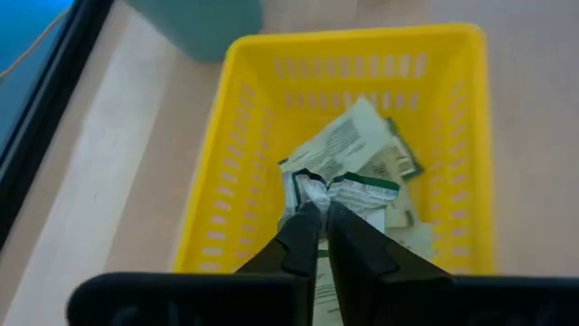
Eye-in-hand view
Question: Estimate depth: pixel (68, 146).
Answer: Maybe 23.2 cm.

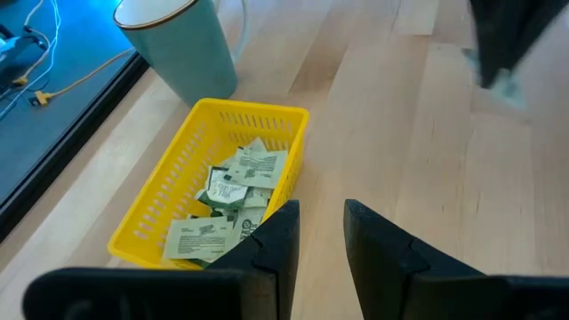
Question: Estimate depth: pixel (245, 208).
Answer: Maybe 24.4 cm.

